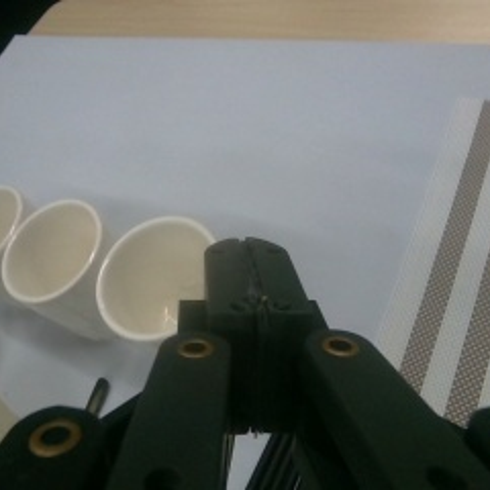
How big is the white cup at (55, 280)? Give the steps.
True size: about 6.7 cm
Endpoints: (50, 205), (58, 324)
Size in the image = sqrt((58 - 50)^2 + (324 - 205)^2) = 119 px
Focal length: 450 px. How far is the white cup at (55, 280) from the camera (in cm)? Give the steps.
Depth = focal length * true size / size in the image = 450 * 6.7 / 119 = 25.3 cm
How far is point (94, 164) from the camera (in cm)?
36.5
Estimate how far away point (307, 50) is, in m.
0.341
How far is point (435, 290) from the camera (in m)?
0.222
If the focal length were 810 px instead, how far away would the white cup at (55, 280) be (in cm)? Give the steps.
Depth = focal length * true size / size in the image = 810 * 6.7 / 119 = 45.6 cm
